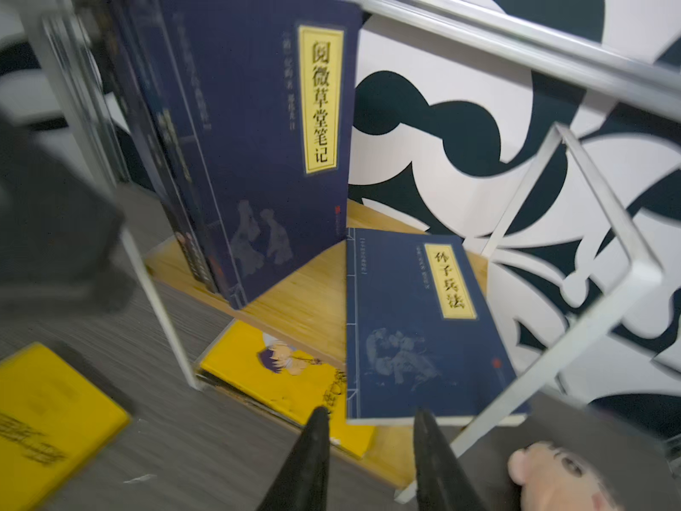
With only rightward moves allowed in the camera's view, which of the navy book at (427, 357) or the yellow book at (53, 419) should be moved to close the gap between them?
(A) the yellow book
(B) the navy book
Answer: A
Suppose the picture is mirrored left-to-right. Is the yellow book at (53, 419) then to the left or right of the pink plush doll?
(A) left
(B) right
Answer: B
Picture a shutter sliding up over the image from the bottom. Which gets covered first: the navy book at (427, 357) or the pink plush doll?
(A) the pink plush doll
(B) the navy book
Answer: A
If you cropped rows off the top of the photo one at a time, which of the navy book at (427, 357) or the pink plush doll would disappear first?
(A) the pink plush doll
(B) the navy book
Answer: B
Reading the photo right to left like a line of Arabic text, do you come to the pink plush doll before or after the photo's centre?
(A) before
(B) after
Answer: A
